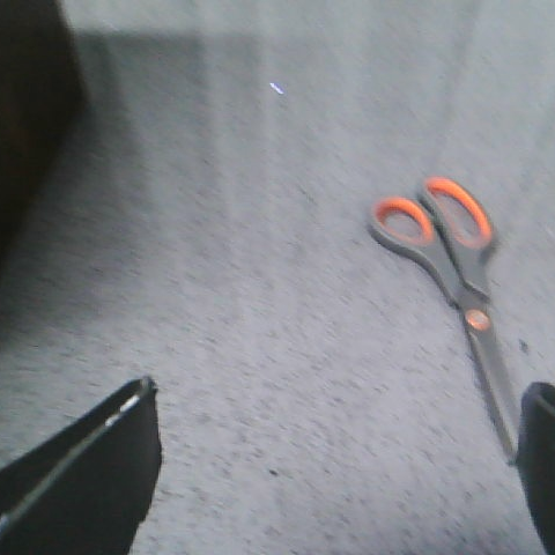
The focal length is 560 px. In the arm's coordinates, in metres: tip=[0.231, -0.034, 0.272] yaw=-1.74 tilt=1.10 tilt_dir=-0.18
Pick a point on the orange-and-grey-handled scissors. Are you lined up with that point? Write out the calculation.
Orange-and-grey-handled scissors: at (452, 253)
Going straight down, the gripper lands: below the image
Error right in the image ≈ 0.067 m
Error up in the image ≈ 0.183 m
Image right, in the arm's axes = (cos(yaw), sin(yaw)) = (cos(-1.74), sin(-1.74)) = (-0.168, -0.986)
Image up, in the arm's axes = (-sin(yaw), cos(yaw)) = (0.986, -0.168)
Move = error right · image right + error up · image up = 0.067 · (-0.168, -0.986) + 0.183 · (0.986, -0.168) = (0.169, -0.097) m
New position = tip + move = (0.231, -0.034) + (0.169, -0.097) = (0.400, -0.131) m
Length of the move = √(0.169² + (-0.097)²) = 0.195 m
Lined up (within 0.02 m)? 0.195 ≥ 0.02, so no
